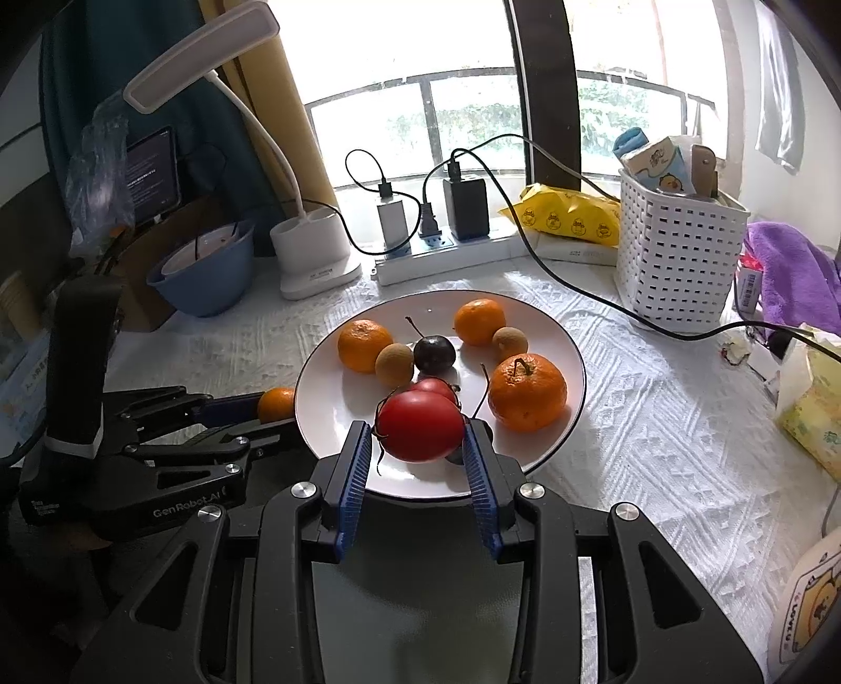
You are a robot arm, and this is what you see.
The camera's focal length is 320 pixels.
For it to be horizontally centred in the picture, the white perforated basket seen at 678,245 would have to travel to the left.
In this photo, the way the white plate seen at 334,395 must go, left or right, to reach the white perforated basket seen at 678,245 is right.
Since the white perforated basket seen at 678,245 won't move, the small brown fruit seen at 395,362 must go to the right in the image to meet it.
